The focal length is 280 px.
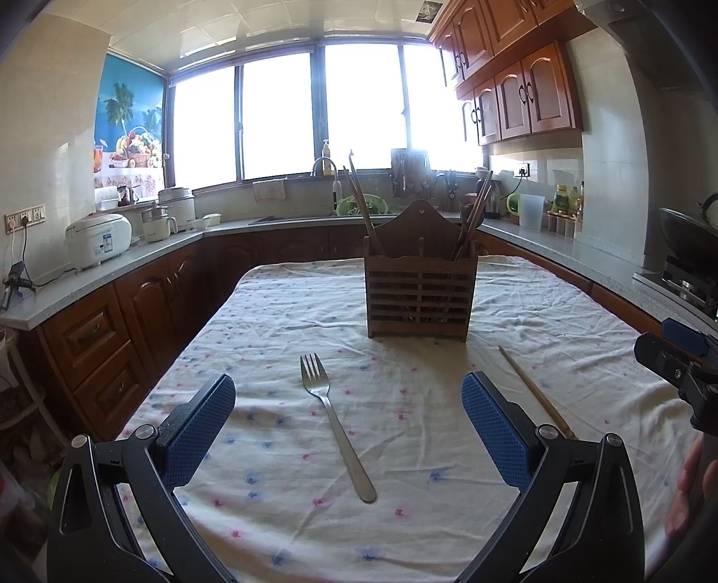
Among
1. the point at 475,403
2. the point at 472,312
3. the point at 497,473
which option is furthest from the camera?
the point at 472,312

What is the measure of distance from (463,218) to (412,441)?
298 mm

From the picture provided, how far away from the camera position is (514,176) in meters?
1.53

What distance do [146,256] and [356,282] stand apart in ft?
2.98

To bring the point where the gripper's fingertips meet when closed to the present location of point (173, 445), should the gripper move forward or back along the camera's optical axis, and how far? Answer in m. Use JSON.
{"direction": "back", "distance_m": 0.072}

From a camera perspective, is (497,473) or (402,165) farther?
(402,165)

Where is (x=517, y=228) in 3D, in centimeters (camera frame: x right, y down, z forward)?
(75.5, -29.2, 102.5)

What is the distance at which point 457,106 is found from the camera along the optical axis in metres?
1.61

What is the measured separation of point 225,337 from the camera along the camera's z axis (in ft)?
1.31

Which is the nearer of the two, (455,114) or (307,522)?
(307,522)

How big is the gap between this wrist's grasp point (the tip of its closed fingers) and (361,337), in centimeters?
25.9

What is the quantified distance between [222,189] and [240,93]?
864mm

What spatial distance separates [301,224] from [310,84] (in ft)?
4.38

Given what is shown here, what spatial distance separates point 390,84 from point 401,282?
2123mm

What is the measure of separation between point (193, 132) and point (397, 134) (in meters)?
1.70

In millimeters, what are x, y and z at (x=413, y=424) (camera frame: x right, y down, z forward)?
(63, 121, 233)

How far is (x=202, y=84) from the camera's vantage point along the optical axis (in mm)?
1633

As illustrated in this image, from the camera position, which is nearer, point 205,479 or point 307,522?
point 307,522

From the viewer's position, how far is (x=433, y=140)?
184.0 centimetres

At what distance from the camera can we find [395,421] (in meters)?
0.24

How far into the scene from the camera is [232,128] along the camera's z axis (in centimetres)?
181.6

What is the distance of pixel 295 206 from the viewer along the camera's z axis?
185.2 centimetres

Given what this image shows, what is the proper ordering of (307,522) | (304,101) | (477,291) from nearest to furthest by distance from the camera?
(307,522) → (477,291) → (304,101)

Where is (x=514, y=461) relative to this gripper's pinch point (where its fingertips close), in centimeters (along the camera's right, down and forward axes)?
(4.8, 1.2, -7.4)

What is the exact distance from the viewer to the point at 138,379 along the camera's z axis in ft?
2.68

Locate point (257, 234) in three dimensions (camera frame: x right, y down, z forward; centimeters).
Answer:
(-46.0, -31.3, 138.6)

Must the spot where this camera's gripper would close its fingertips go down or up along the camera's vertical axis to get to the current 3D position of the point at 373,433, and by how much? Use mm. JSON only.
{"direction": "down", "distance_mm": 90}
